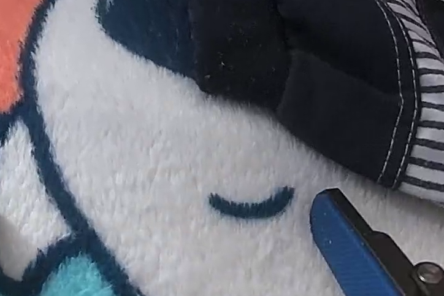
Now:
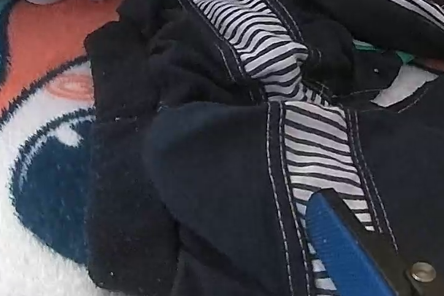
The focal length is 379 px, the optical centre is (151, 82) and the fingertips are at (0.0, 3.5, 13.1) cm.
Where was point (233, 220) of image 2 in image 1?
[345, 19]
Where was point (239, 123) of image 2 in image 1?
out of view
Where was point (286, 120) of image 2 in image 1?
out of view
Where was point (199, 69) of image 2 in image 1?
out of view
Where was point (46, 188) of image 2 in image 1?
[134, 12]
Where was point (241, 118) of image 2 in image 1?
out of view
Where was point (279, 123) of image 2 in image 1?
out of view
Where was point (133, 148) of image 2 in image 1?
out of view
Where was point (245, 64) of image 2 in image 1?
out of view
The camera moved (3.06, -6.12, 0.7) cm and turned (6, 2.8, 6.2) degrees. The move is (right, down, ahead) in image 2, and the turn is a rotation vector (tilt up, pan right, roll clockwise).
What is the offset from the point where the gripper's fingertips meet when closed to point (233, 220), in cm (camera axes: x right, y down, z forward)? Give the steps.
Same point in image 1: (345, 19)
Lens distortion: too large to triangulate
Depth: about 11.3 cm
Right of the camera: about 2.6 cm
Down from the camera: about 4.4 cm
From the fingertips = (right, down, depth) - fingertips = (2.6, 4.4, 11.3) - (0.0, 3.5, 13.1) = (2.6, 0.9, -1.8) cm
If I closed now, would that point be between the fingertips? maybe
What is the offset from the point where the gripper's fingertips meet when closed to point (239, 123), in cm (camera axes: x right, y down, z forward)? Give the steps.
Same point in image 1: out of view, so can't triangulate
Depth: about 13.7 cm
Right of the camera = (x - centre x) * depth / focal length = (239 - 151) * 13.7 / 379 = 3.2 cm
Down from the camera = (y - centre y) * depth / focal length = (123 - 82) * 13.7 / 379 = 1.5 cm
From the fingertips = (right, down, depth) - fingertips = (3.2, 1.5, 13.7) - (0.0, 3.5, 13.1) = (3.2, -2.0, 0.6) cm
If I closed now, would that point be between the fingertips? maybe
